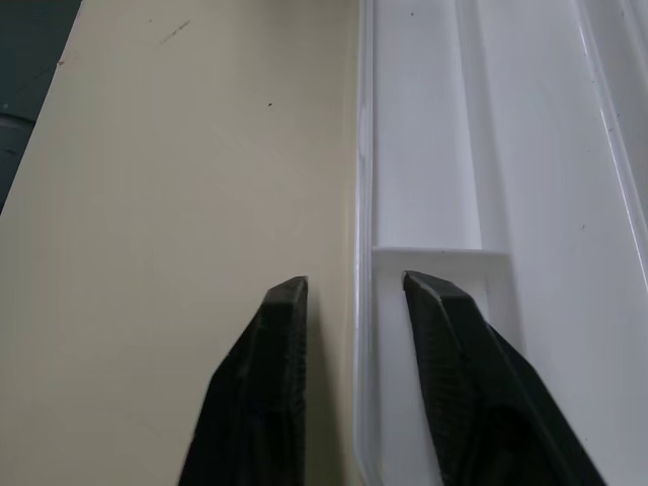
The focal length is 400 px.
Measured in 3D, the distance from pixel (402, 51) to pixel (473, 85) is 3 centimeters.
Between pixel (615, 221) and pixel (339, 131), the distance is 8 centimeters.
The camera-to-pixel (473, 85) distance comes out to 13 centimeters.
